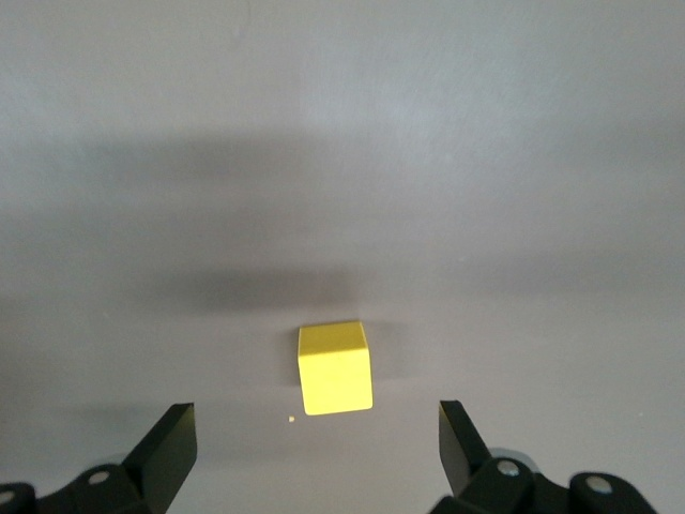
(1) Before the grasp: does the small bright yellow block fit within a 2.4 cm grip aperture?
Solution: no
